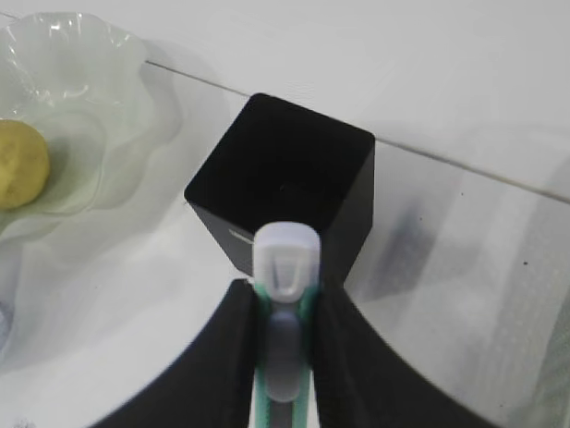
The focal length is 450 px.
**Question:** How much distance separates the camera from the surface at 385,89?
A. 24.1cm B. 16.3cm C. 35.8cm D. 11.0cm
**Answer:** C.

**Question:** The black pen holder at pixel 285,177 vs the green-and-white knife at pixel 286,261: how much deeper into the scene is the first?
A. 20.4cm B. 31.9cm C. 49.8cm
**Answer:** A.

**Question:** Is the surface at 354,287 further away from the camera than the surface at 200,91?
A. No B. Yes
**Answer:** A.

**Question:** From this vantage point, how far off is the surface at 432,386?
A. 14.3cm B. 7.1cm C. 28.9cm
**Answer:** B.

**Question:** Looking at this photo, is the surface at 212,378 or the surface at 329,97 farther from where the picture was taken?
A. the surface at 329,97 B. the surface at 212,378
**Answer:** A.

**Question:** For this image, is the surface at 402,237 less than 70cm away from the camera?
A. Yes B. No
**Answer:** A.

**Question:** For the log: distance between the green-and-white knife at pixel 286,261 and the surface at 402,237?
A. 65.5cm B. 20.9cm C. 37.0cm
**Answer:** B.

